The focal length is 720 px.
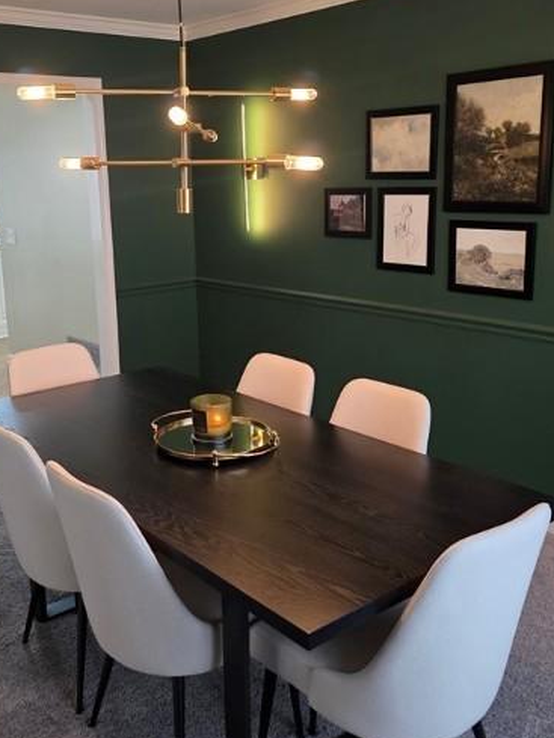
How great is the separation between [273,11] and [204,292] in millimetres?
1814

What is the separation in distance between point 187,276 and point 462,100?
224cm

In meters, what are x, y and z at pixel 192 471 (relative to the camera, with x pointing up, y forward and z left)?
(-0.30, 2.15, 0.26)

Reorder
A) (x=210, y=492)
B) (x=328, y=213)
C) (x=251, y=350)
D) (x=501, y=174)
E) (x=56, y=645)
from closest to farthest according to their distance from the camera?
(x=210, y=492) < (x=56, y=645) < (x=501, y=174) < (x=328, y=213) < (x=251, y=350)

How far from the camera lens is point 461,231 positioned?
10.9 ft

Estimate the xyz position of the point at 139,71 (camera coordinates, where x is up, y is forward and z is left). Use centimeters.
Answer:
(186, 432, 86)

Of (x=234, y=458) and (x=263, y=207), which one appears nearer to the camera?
(x=234, y=458)

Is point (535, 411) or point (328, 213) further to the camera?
point (328, 213)

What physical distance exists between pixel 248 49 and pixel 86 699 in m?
3.47

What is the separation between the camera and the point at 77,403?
2756 millimetres

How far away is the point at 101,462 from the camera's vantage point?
2.20m

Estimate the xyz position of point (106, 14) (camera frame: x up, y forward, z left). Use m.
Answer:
(2.00, 3.86, 0.96)

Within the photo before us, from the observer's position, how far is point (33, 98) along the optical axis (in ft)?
6.81

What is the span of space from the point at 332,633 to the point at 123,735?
3.50 feet

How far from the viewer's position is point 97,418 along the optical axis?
2582 millimetres

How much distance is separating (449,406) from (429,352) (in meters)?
0.28

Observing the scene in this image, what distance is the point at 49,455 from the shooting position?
2258 mm

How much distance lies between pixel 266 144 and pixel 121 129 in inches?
36.3

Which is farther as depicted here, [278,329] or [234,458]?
[278,329]

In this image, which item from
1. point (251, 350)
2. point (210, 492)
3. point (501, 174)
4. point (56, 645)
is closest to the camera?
point (210, 492)

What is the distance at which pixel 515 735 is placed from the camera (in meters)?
2.19

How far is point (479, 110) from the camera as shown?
3.15m

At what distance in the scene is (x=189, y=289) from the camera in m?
4.85
